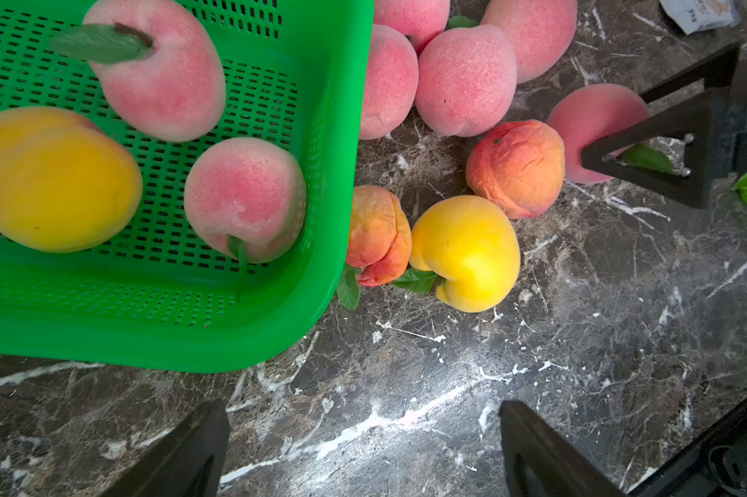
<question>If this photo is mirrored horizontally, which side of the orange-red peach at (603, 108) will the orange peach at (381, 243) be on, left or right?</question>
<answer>right</answer>
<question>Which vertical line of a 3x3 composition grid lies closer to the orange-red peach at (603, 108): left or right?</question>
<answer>right</answer>
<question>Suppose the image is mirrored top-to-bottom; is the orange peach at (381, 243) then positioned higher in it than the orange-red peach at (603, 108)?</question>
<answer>yes</answer>
